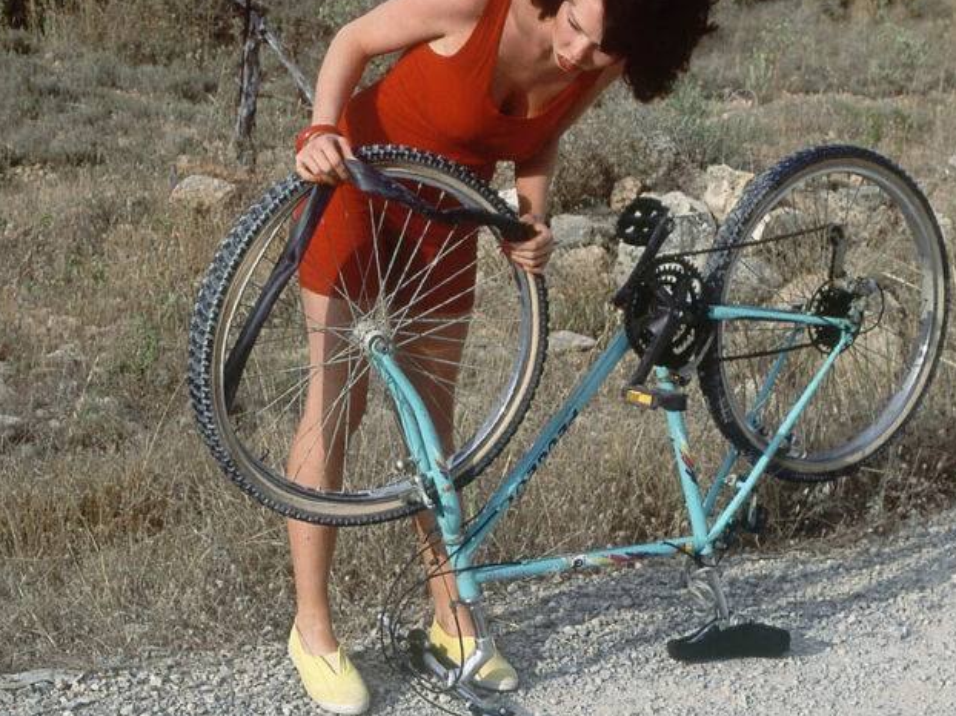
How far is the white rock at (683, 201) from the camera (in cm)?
819.5
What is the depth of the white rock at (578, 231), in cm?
835.2
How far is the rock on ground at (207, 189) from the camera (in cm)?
829.7
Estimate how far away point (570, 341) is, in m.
6.973
